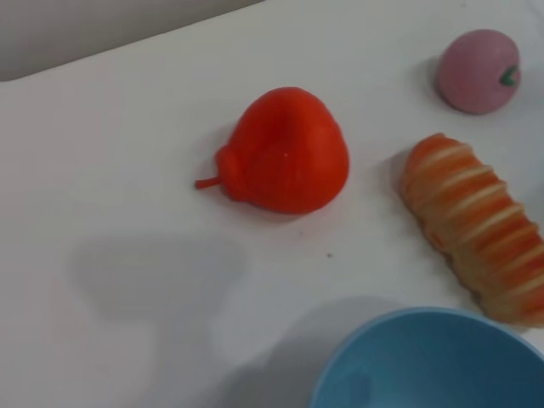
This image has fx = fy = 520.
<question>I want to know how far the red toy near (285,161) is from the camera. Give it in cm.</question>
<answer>approx. 31.5 cm</answer>
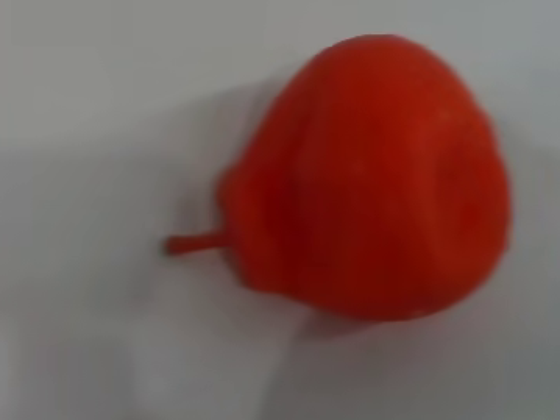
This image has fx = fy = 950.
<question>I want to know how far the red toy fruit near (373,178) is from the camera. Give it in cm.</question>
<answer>approx. 25.4 cm</answer>
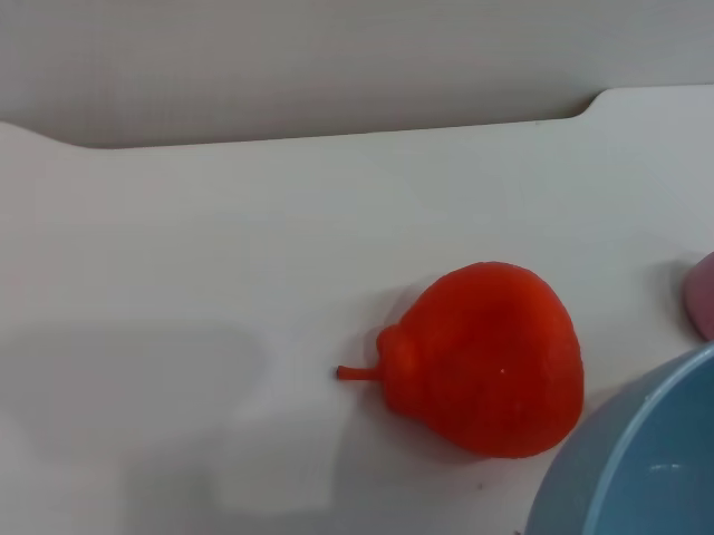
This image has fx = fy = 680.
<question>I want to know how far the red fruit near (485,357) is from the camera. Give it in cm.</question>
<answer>approx. 27.1 cm</answer>
